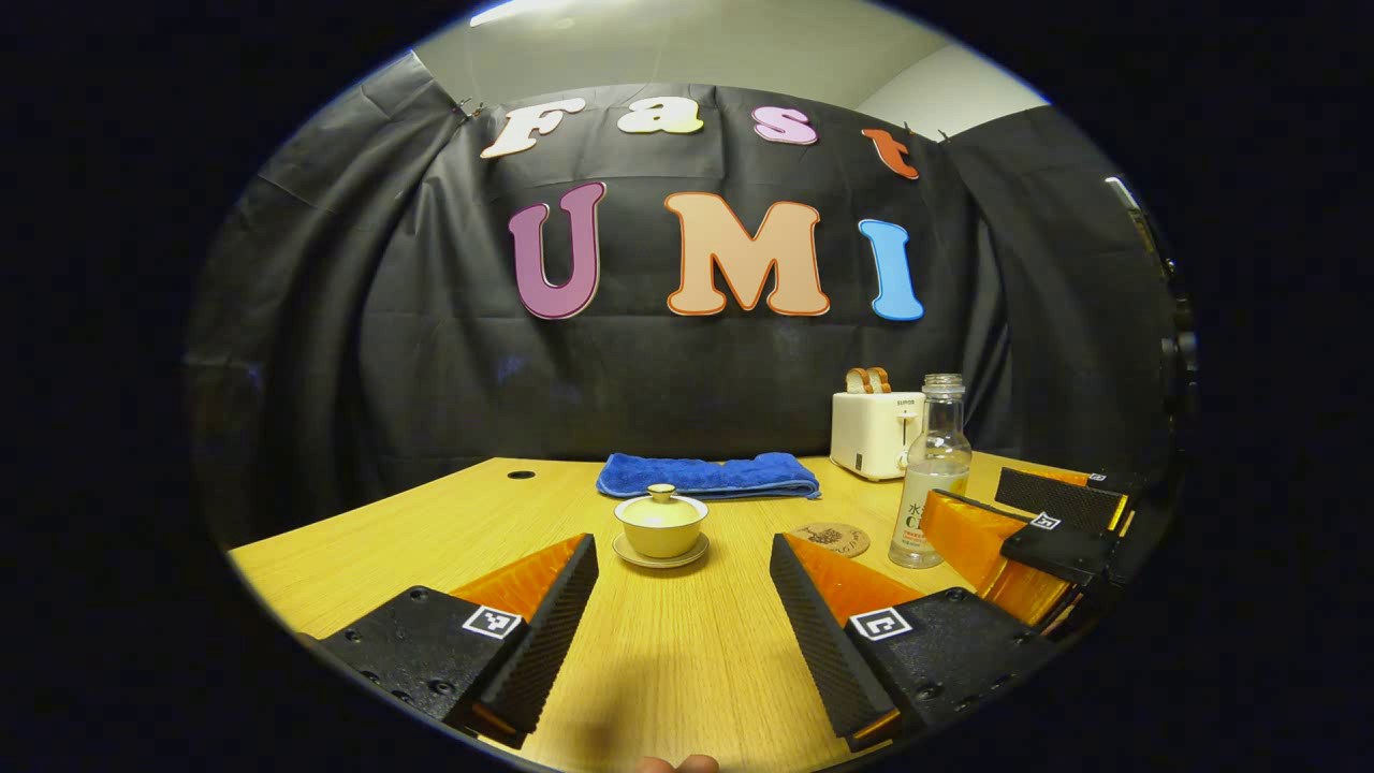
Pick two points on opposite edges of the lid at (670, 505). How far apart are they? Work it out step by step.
True span ≈ 6.7 cm
Opposite edges: (625, 505), (697, 505)
Span in pixels = 697 - 625 = 72 px
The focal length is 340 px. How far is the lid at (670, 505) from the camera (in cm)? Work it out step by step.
Depth = focal length × true span / span in pixels = 340 × 6.7 / 72 = 31.6 cm
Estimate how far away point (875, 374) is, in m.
0.575
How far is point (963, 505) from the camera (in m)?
0.116
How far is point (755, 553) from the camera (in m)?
0.312
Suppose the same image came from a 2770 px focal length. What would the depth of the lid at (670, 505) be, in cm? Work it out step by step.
Depth = focal length × true span / span in pixels = 2770 × 6.7 / 72 = 257.8 cm
